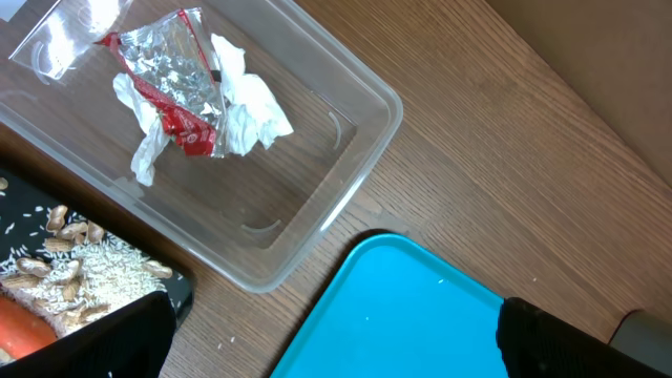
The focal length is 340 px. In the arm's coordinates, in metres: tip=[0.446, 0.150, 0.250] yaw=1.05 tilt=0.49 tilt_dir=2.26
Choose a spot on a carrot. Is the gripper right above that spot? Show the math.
Carrot: pixel (26, 332)
Where the gripper would land: (289, 223)
Gap right in the picture ≈ -0.219 m
Gap up in the picture ≈ -0.088 m
Picture right, in the arm's axes = (cos(yaw), sin(yaw)) = (cos(1.05), sin(1.05)) = (0.498, 0.867)
Picture up, in the arm's axes = (-sin(yaw), cos(yaw)) = (-0.867, 0.498)
Move = gap right · picture right + gap up · picture up = -0.219 · (0.498, 0.867) + (-0.088) · (-0.867, 0.498) = (-0.033, -0.234) m
New position = tip + move = (0.446, 0.150) + (-0.033, -0.234) = (0.413, -0.084) m
Length of the move = √((-0.033)² + (-0.234)²) = 0.236 m
Lined up (within 0.02 m)? 0.236 ≥ 0.02, so no
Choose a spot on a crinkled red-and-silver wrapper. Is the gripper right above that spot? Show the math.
Crinkled red-and-silver wrapper: pixel (162, 51)
Where the gripper would land: (289, 223)
Gap right in the picture ≈ -0.105 m
Gap up in the picture ≈ 0.143 m
Picture right, in the arm's axes = (cos(yaw), sin(yaw)) = (cos(1.05), sin(1.05)) = (0.498, 0.867)
Picture up, in the arm's axes = (-sin(yaw), cos(yaw)) = (-0.867, 0.498)
Move = gap right · picture right + gap up · picture up = -0.105 · (0.498, 0.867) + 0.143 · (-0.867, 0.498) = (-0.176, -0.020) m
New position = tip + move = (0.446, 0.150) + (-0.176, -0.020) = (0.270, 0.130) m
Length of the move = √((-0.176)² + (-0.020)²) = 0.177 m
Lined up (within 0.02 m)? 0.177 ≥ 0.02, so no
